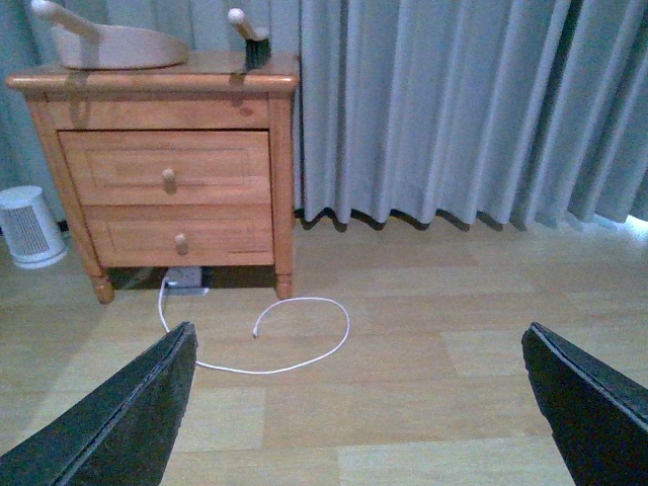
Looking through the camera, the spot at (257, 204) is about 83.3 centimeters away.
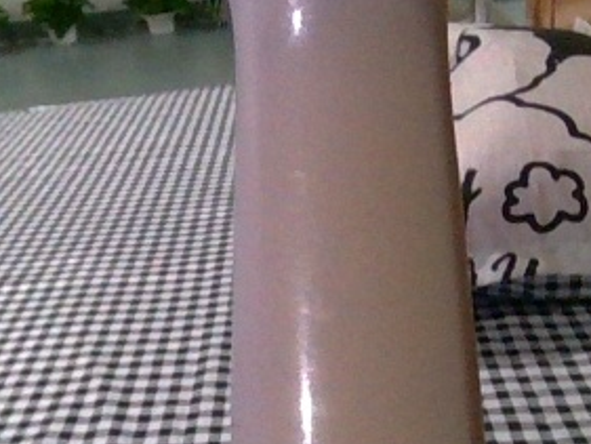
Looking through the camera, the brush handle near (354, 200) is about 8.4 centimeters away.
